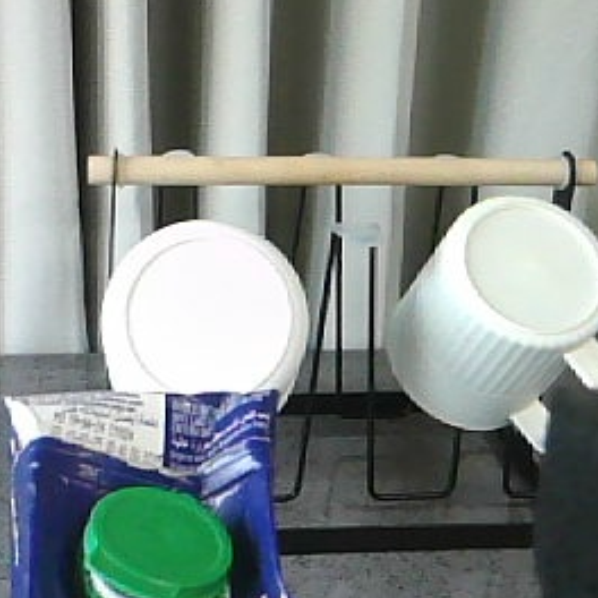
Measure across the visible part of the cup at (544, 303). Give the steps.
Actual size ≈ 11.3 cm
Edge pixels: (461, 426), (593, 233)
Size in the image = √((593 - 461)² + (426 - 233)²) = 234 px
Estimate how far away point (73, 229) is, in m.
0.676
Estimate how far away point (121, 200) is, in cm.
63.6
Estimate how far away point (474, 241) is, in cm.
48.8
